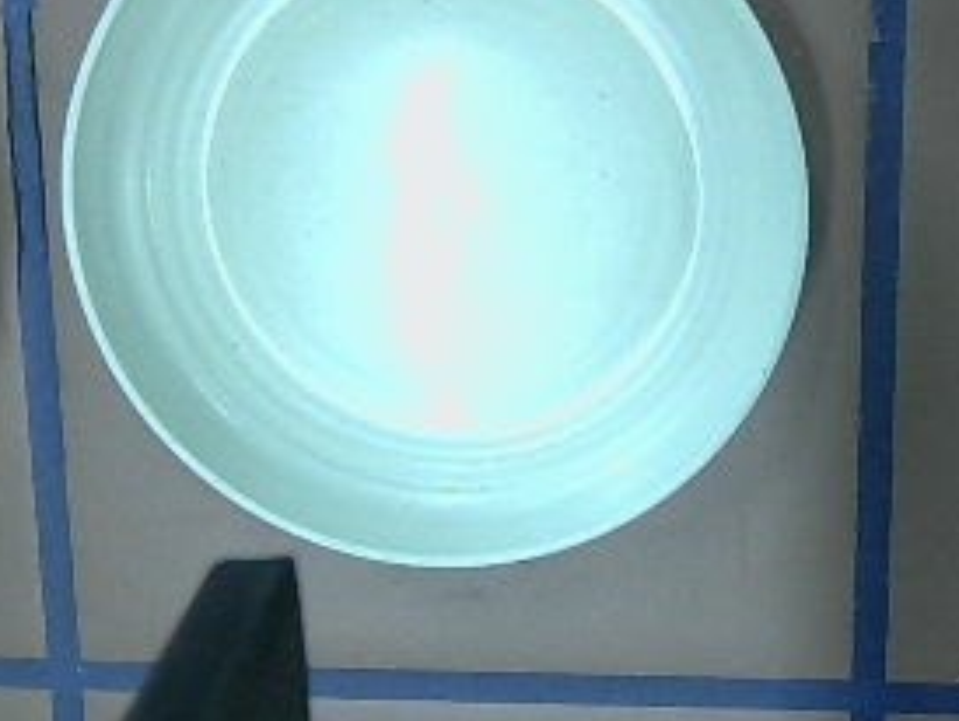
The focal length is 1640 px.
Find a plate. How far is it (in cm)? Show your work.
Pixel: (442, 204)
Opposite edges: (64, 196), (806, 196)
Size in pixels = 806 - 64 = 742 px
Real size ~ 19.5 cm
Distance = focal length * real size / size in pixels = 1640 * 19.5 / 742 = 43.1 cm
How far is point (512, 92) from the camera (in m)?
0.44
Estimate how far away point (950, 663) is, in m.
0.47
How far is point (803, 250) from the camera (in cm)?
42.9
